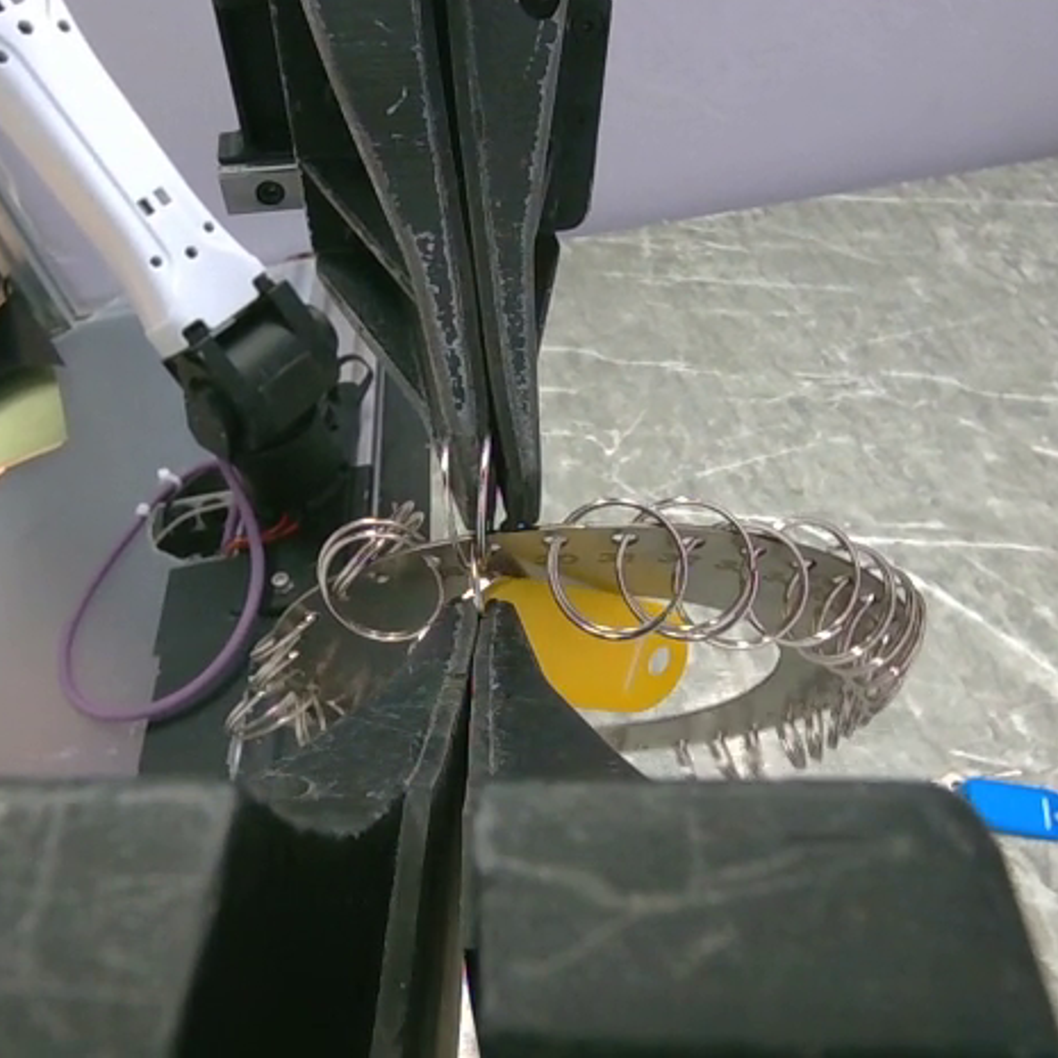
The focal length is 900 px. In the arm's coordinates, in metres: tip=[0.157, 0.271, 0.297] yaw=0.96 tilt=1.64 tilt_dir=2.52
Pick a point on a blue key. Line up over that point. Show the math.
Blue key: at (1013, 808)
Where the gripper would land: (608, 1045)
Error right in the image ≈ 0.183 m
Error up in the image ≈ 0.083 m
Image right, in the arm's axes = (cos(yaw), sin(yaw)) = (cos(0.96), sin(0.96)) = (0.574, 0.819)
Image up, in the arm's axes = (-sin(yaw), cos(yaw)) = (-0.819, 0.574)
Move = error right × image right + error up × image up = 0.183 × (0.574, 0.819) + 0.083 × (-0.819, 0.574) = (0.037, 0.198) m
Goal = tip + move = (0.157, 0.271) + (0.037, 0.198) = (0.194, 0.469) m
Distance to move = √(0.037² + 0.198²) = 0.201 m
Already lined up (within 0.02 m)? 0.201 ≥ 0.02, so no
